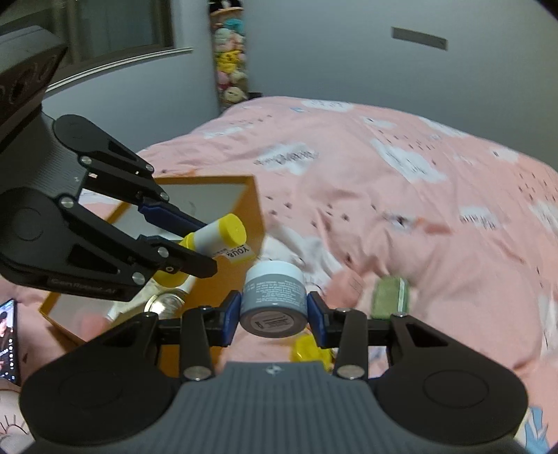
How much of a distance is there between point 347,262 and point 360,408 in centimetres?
36.0

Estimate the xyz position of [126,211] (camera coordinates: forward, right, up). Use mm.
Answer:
(372, -239, 39)

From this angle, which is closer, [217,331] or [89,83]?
[217,331]

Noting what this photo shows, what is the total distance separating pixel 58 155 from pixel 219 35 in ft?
6.917

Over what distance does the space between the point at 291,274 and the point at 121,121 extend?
61.13 inches

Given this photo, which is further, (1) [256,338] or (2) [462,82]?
(2) [462,82]

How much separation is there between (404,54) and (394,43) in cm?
10.5

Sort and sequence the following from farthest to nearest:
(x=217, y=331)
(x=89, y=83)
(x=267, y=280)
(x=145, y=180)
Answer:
(x=89, y=83) > (x=145, y=180) > (x=267, y=280) > (x=217, y=331)

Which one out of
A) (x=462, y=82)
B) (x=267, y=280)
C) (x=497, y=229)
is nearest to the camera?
(x=267, y=280)

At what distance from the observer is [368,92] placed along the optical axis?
1646 mm

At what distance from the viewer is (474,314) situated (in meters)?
0.231

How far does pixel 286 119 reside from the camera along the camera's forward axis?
2.537 ft

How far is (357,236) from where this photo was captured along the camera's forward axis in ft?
1.291

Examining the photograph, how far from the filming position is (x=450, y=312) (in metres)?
0.249

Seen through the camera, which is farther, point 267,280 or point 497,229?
point 497,229

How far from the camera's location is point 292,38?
62.03 inches

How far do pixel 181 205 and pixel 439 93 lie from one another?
1930 millimetres

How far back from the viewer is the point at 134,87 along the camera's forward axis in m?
1.211

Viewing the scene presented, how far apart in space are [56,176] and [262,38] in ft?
7.095

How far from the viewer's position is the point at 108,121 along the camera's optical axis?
1.130 meters

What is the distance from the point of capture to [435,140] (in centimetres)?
77.0

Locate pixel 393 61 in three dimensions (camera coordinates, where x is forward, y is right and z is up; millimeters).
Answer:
(1418, 843, 1237)

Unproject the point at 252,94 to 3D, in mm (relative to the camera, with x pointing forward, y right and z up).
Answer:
(2012, -198, 1207)
